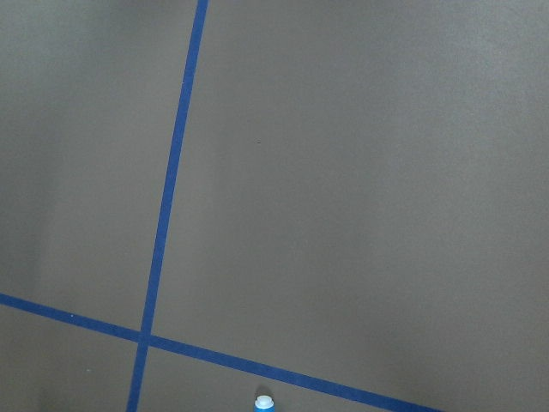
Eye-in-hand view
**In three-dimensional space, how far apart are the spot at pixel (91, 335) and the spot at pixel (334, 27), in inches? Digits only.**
13.6

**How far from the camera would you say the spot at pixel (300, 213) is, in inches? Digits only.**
12.9

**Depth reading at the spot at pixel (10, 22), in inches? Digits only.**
15.6

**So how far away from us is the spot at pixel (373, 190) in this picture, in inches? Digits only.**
12.4

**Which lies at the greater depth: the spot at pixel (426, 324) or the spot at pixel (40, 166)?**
spot at pixel (40, 166)

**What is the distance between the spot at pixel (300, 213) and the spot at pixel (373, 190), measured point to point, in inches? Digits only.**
2.4

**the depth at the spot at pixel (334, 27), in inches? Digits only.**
12.9

